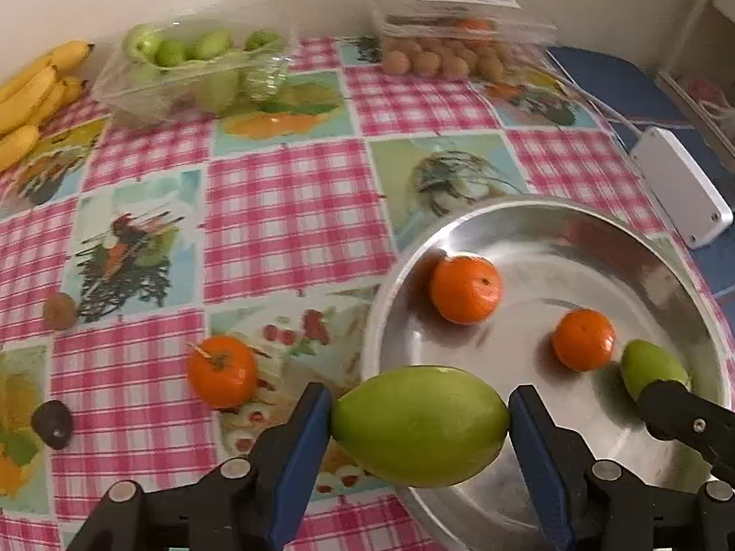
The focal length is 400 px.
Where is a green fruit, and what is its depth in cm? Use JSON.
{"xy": [414, 425], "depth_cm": 10.5}
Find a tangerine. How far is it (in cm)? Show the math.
Location: (465, 289)
Edges: (429, 289), (501, 289)
Span in the image = 501 - 429 = 72 px
Real span: about 3.9 cm
Depth = focal length * real span / span in the image = 400 * 3.9 / 72 = 21.7 cm
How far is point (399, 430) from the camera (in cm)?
10.5
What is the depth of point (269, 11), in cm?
34.2
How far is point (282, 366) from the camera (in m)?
0.207
